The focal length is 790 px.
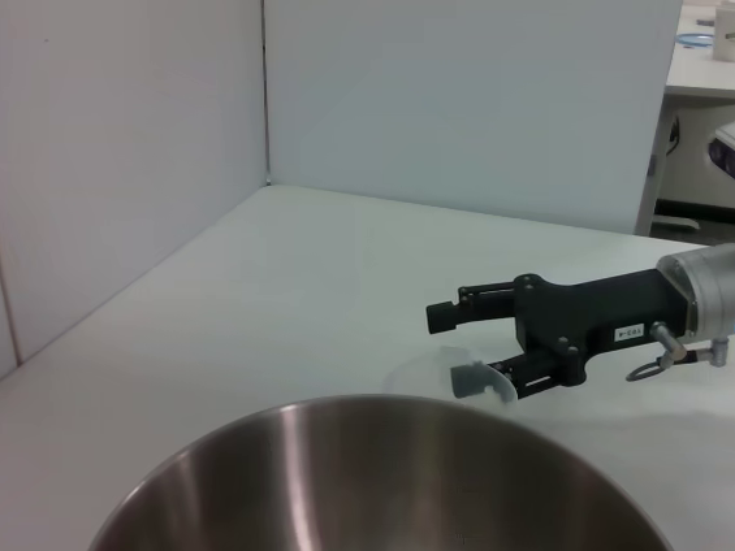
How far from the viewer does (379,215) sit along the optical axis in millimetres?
817

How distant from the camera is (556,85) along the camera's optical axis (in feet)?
2.478

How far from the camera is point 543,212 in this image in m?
0.813

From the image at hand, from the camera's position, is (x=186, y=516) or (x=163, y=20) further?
(x=163, y=20)

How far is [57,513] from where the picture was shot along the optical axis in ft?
1.414

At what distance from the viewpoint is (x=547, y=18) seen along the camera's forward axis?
0.732 metres

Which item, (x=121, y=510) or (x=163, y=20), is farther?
(x=163, y=20)

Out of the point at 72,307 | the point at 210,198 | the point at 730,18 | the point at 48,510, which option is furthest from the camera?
the point at 730,18

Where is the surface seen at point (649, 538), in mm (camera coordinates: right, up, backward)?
(112, -104, -313)

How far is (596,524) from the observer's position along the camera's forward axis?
338 mm

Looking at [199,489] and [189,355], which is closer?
[199,489]

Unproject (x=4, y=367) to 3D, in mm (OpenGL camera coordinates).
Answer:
(-244, -62, -539)

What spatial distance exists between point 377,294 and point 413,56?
262mm

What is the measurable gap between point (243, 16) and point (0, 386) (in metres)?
0.422

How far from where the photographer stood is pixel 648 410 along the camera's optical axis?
0.529 m

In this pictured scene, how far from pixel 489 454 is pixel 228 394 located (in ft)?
0.716

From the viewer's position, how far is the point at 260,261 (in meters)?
0.714

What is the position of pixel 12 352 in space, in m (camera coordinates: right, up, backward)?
(-0.241, -0.053, -0.543)

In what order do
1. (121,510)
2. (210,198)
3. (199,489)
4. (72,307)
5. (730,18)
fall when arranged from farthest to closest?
(730,18) → (210,198) → (72,307) → (199,489) → (121,510)

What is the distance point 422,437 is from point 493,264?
14.10 inches

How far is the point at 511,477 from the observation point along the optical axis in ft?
1.211

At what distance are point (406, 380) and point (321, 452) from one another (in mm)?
177

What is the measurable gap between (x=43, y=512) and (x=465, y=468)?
231 mm
